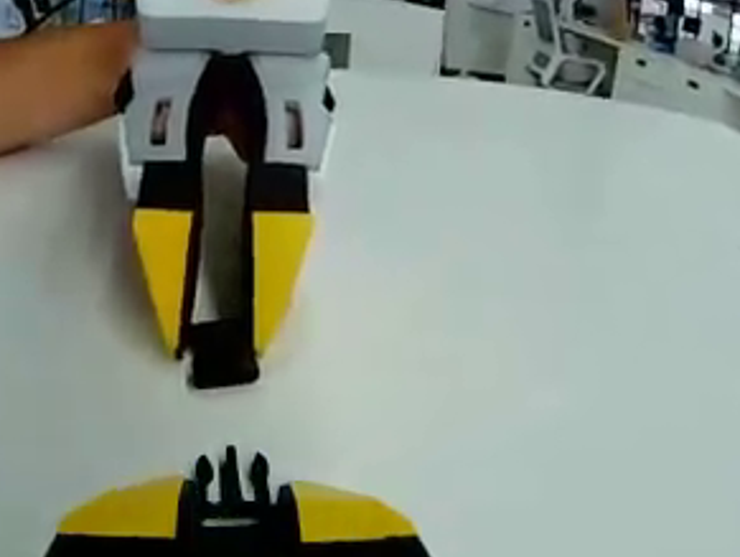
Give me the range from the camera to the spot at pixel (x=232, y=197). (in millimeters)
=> about 274 mm
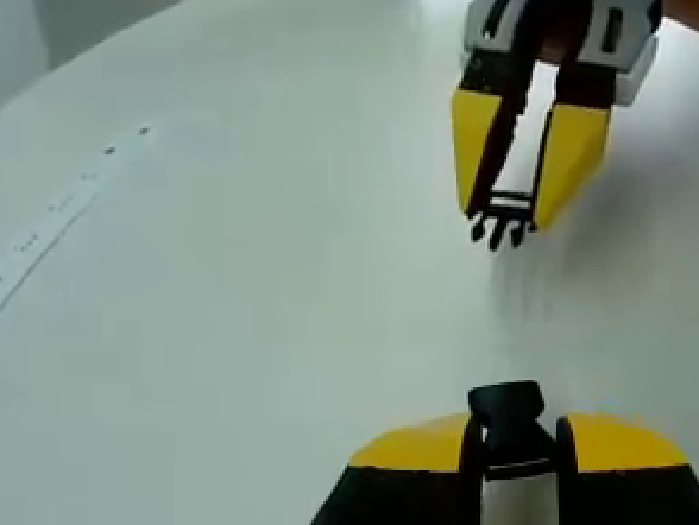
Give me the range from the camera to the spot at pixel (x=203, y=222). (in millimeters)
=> about 280 mm
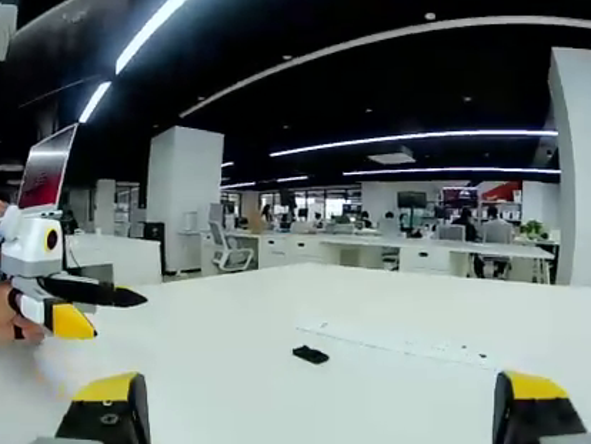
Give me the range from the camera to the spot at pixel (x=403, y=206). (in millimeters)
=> about 4345 mm
